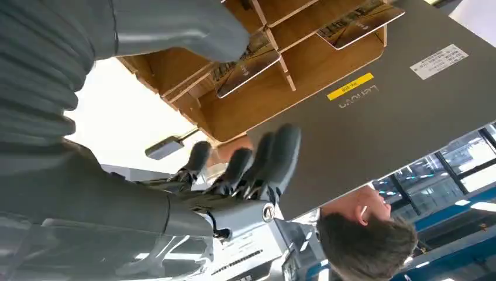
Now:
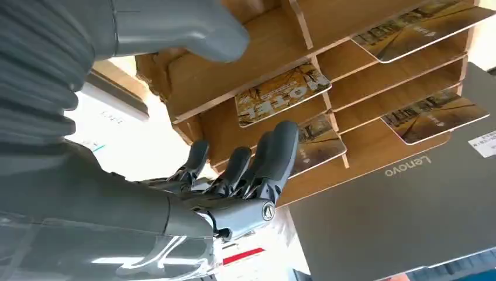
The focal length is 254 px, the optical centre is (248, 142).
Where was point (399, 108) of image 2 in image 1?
[332, 21]
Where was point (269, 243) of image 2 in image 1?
hidden
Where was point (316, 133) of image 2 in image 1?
[255, 49]
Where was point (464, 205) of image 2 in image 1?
[406, 123]
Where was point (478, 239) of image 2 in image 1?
[417, 150]
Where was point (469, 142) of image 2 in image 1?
[411, 67]
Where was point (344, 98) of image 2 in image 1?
[278, 15]
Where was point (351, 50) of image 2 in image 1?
out of view
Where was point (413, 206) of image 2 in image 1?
[364, 131]
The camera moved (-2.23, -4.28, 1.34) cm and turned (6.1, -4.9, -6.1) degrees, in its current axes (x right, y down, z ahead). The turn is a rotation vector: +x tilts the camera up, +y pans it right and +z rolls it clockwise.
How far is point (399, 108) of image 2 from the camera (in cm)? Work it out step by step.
Match in image 1: (332, 21)
Lens distortion: small
Corrected for the turn = (332, 21) rotated by (-6.1, 4.9, 6.1) degrees = (364, 60)
Parallax in y = 60 - 108 = -48 px
Pixels from centre = 60 - 142 = -82 px
Depth = (focal length * move down - pixels from centre * move ahead) / parallax = (254 * (-4.28) - (-82) * 1.34) / (-48) = (-1087.12 - (-109.88)) / (-48) = -977.24 / (-48) = 20.4 cm
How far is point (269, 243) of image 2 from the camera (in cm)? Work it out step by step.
Match in image 1: hidden, so can't triangulate
Depth ≈ 64.2 cm
